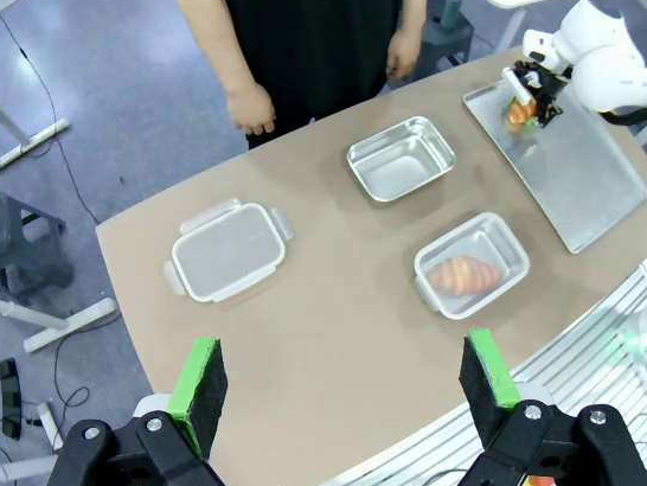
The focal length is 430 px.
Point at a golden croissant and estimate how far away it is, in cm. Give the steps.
Pixel: (460, 275)
Opposite edges: (462, 256), (466, 295)
Span in the image = √((466 − 462)² + (295 − 256)²) = 39 px
Real span ≈ 6.9 cm
Distance = focal length × real span ÷ span in the image = 430 × 6.9 ÷ 39 = 76.1 cm
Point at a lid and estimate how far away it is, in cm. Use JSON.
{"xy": [231, 245], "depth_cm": 74.4}
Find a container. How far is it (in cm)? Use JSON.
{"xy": [484, 237], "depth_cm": 77.3}
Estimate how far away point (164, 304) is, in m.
0.704
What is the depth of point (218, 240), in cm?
74.6
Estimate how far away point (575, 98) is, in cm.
91.9
